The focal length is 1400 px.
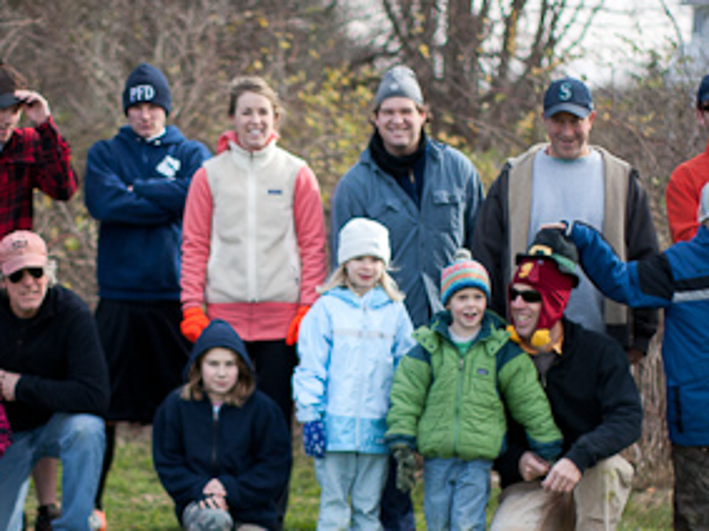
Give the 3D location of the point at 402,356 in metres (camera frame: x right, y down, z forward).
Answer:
(0.20, 0.40, 6.08)

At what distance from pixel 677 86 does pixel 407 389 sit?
215 inches

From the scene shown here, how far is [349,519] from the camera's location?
19.8 feet

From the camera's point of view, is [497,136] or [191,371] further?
[497,136]

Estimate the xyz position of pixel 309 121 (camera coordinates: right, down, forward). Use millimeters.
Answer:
(-401, -1243, 12346)

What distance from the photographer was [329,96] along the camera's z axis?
12751 millimetres

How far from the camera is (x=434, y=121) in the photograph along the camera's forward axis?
1730 cm

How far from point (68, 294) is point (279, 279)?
1.06 meters

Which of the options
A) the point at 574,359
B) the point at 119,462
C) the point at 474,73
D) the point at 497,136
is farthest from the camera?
the point at 474,73

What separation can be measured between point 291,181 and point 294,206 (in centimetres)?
12

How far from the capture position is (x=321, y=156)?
478 inches

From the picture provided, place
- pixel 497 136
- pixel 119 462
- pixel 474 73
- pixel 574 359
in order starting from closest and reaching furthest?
pixel 574 359, pixel 119 462, pixel 497 136, pixel 474 73

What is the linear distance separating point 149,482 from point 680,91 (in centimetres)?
481

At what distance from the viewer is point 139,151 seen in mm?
7035

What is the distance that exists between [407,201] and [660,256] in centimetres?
117

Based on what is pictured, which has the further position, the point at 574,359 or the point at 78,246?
the point at 78,246

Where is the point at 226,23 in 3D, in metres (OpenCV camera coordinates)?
(-1.20, -2.25, 13.27)

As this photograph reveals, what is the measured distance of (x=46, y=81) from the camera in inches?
542

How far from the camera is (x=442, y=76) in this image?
17499 mm

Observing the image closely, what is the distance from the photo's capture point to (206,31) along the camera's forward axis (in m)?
12.7

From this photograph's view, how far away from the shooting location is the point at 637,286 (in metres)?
6.05

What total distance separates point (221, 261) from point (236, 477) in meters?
1.02
